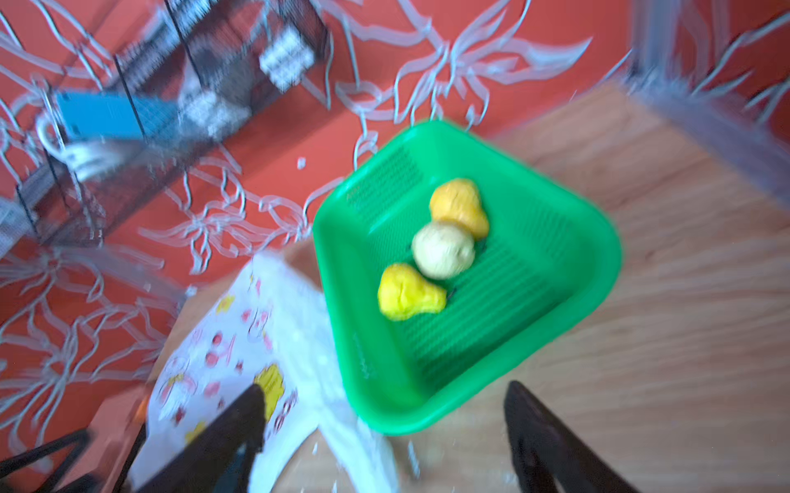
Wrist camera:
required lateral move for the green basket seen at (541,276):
right
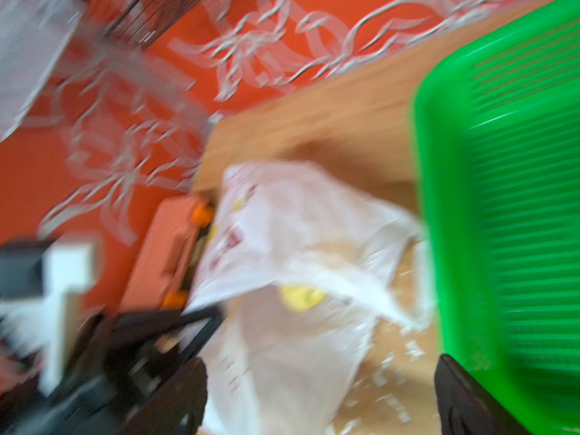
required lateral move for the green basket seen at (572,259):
right
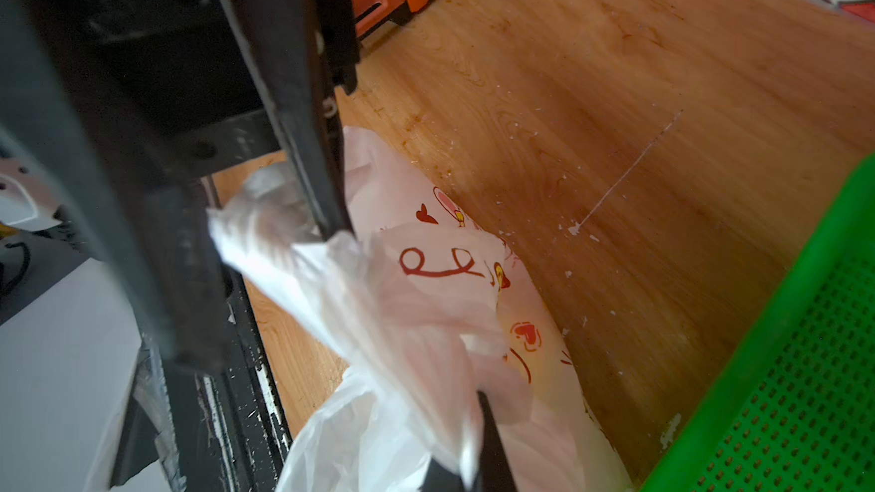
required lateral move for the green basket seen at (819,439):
right
